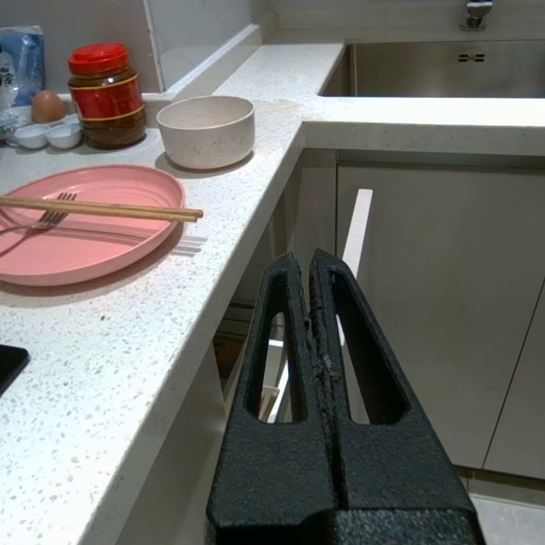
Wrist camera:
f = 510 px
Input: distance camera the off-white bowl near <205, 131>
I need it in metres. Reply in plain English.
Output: The range from the camera to the off-white bowl near <205, 131> is 0.557 m.
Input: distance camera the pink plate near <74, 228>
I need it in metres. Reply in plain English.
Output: The range from the camera to the pink plate near <74, 228> is 0.494 m.
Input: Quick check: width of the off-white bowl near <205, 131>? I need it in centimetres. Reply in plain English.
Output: The off-white bowl near <205, 131> measures 10.7 cm across.
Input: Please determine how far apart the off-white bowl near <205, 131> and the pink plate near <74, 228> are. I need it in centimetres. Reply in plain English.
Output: The distance from the off-white bowl near <205, 131> to the pink plate near <74, 228> is 17.7 cm.
